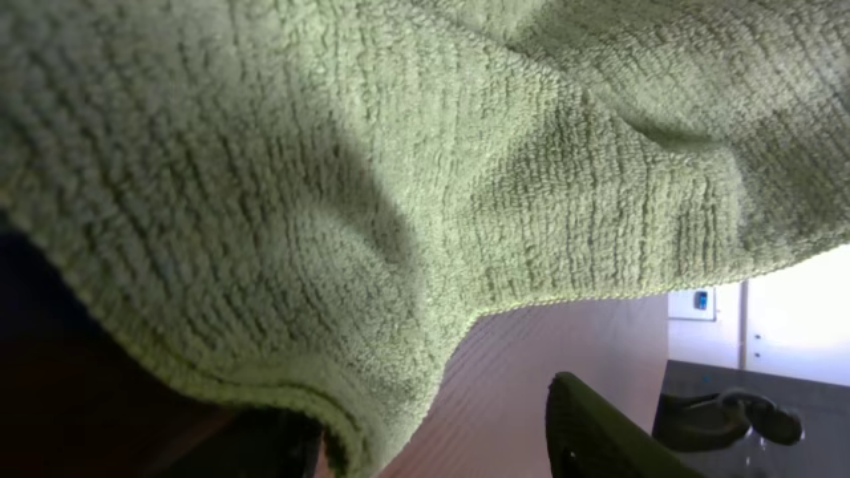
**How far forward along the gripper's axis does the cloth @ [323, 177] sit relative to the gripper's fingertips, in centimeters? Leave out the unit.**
1.9

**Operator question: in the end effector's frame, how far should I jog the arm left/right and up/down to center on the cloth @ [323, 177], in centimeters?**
left by 2.2, up by 4.3

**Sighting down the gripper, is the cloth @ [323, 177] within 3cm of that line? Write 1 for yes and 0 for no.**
0

